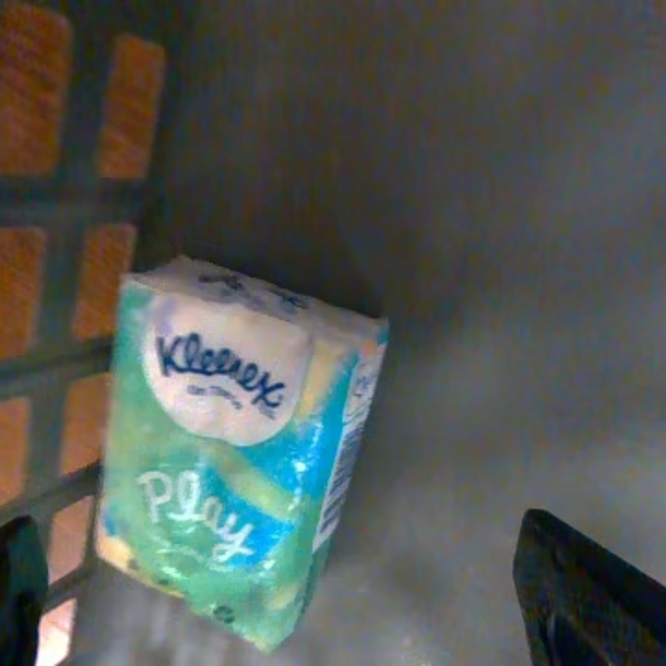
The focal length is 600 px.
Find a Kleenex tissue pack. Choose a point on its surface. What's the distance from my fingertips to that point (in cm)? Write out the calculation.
Where the fingertips would meet: at (280, 547), depth ≈ 9.5 cm
Kleenex tissue pack: at (248, 363), depth ≈ 11.6 cm
Ahead = object depth - fingertip depth = 11.6 - 9.5 = 2.1 cm
Right of the fingertips ≈ -0.6 cm
Down from the fingertips ≈ -2.8 cm
Straight-line distance = sqrt(ahead^2 + right^2 + down^2) = sqrt(2.1^2 + (-0.6)^2 + (-2.8)^2) = 3.6 cm
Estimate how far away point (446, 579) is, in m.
0.14
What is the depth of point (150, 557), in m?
0.14
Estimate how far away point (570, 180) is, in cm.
10.8
